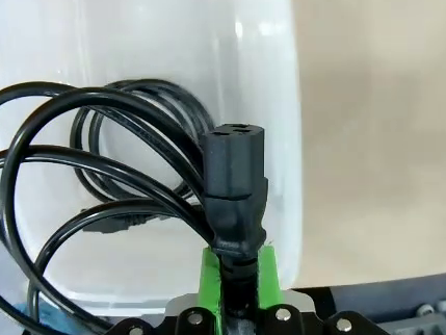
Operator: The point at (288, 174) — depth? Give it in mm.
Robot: about 241 millimeters
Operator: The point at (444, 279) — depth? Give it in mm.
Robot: about 1426 millimeters
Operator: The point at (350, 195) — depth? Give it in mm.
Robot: about 363 millimeters
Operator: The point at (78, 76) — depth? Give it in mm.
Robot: about 314 millimeters
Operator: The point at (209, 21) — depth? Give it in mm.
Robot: about 304 millimeters
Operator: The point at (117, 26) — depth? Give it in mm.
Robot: about 304 millimeters
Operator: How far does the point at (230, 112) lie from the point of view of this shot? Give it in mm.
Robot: about 330 millimeters
